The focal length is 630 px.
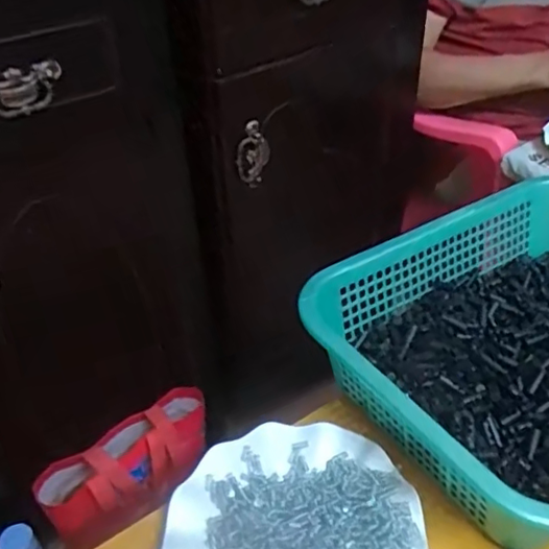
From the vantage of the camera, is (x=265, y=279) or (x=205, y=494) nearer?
(x=205, y=494)

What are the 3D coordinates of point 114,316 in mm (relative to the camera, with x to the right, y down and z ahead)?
(-219, 59, 874)

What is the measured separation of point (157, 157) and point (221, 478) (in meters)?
0.414

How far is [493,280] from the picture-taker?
644mm

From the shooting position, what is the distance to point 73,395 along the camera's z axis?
0.868 meters

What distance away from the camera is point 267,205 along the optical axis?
85.1 centimetres

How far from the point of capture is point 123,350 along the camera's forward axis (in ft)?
2.994

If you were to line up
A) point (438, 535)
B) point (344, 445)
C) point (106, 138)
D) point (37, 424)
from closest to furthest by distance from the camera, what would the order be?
point (438, 535) < point (344, 445) < point (106, 138) < point (37, 424)

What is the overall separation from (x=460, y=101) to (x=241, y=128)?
0.451m

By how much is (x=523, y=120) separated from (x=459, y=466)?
0.793 m

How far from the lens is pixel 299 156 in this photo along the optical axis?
2.715 feet

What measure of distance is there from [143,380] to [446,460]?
0.590 meters

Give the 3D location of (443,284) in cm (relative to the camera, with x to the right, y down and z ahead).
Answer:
(17.5, 1.1, 64.0)

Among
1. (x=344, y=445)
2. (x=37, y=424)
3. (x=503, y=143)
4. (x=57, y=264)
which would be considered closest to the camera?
(x=344, y=445)

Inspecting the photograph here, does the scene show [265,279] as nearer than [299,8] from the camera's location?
No

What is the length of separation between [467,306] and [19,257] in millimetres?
508

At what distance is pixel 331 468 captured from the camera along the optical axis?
495mm

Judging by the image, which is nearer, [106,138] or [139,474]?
[106,138]

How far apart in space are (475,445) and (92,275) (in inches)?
21.12

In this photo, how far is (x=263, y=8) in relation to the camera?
709mm

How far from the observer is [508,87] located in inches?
41.43

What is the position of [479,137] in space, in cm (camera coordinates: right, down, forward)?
(33.6, -22.3, 101.4)

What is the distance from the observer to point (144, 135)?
0.731 m
